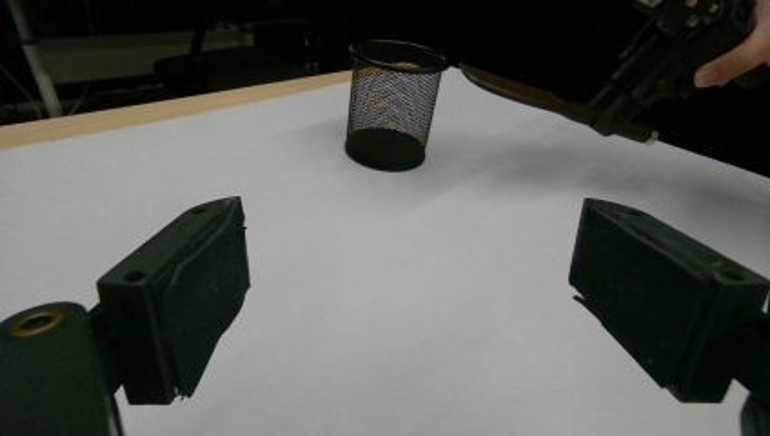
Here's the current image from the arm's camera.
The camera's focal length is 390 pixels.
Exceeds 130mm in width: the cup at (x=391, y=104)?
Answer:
No
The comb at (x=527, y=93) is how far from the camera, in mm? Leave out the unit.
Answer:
366
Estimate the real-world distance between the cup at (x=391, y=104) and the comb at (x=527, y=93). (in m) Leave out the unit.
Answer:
0.133
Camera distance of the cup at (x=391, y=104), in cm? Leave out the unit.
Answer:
33.6
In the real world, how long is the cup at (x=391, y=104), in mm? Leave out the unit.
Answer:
126
